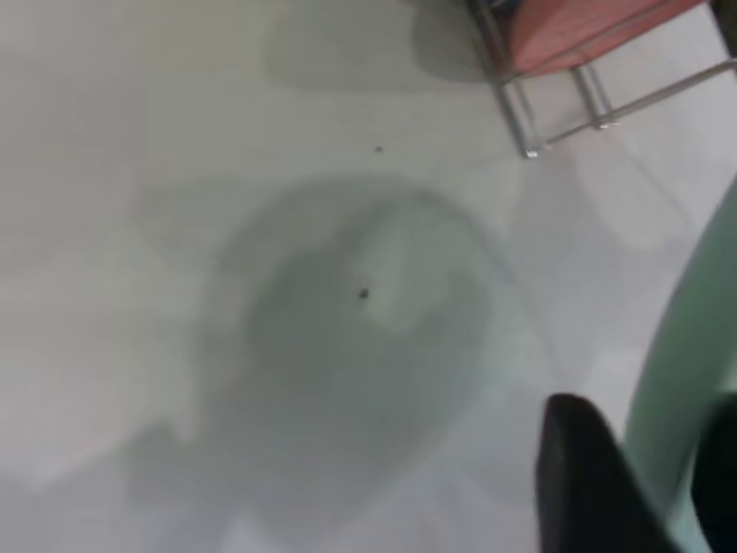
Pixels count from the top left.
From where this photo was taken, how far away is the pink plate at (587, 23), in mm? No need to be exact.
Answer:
About 288mm from the camera.
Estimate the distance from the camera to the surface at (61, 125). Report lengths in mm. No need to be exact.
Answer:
It's about 202mm away.
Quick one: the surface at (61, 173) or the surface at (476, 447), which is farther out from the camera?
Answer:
The surface at (476, 447), by depth.
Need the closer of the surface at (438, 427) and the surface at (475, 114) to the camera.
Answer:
It's the surface at (438, 427).
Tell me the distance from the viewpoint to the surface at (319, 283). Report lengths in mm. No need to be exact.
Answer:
252mm, roughly.
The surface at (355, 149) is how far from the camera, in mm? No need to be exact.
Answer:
Depth: 276mm.
